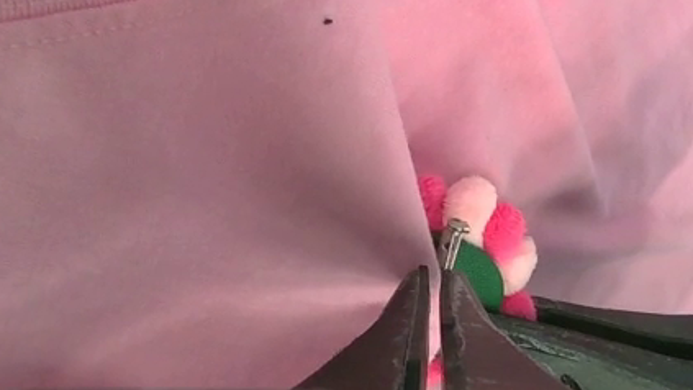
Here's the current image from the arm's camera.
Q1. Depth reading at the garment at (x=202, y=35)?
A1. 107 mm.

Q2. In the left-right direction, how far is the garment at (x=202, y=35) from the fingers?
A2. 38 mm left.

